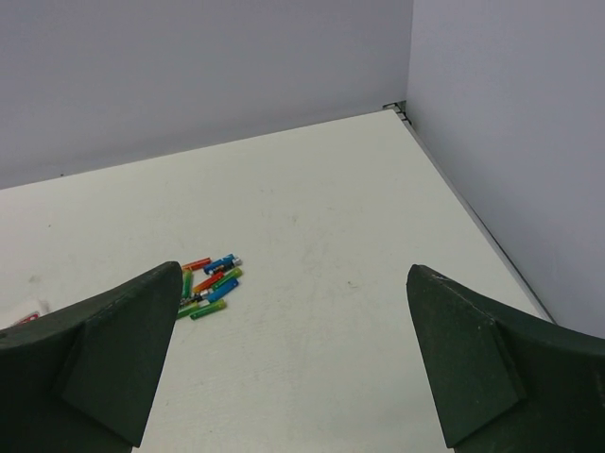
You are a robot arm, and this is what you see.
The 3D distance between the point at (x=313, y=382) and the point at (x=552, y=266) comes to 29.3 cm.
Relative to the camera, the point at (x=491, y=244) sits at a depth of 46.7 cm.
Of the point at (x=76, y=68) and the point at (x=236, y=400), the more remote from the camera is the point at (x=76, y=68).
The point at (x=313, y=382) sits 37.1 cm from the camera.
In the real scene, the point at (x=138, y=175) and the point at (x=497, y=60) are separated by 58.4 cm, point to point.
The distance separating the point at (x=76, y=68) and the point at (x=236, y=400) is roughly 58.1 cm.
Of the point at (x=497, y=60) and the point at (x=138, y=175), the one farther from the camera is the point at (x=138, y=175).
